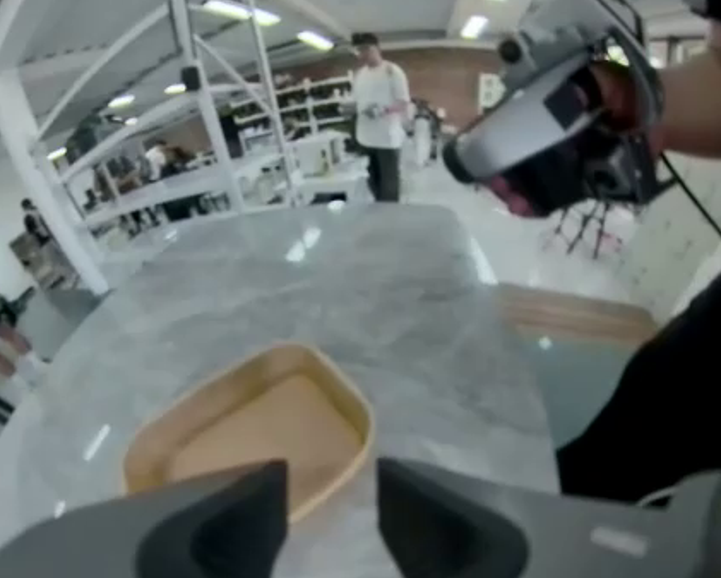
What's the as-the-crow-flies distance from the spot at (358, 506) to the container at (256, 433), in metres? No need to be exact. ~0.10 metres
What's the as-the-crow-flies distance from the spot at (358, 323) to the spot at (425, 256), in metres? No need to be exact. ~0.16 metres
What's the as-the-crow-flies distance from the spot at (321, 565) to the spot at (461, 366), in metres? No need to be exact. ~0.19 metres
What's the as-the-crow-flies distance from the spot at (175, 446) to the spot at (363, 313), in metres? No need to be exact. ~0.22 metres
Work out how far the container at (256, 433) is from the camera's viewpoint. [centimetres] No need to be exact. ~17 centimetres
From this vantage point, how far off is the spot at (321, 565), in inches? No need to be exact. ~4 inches
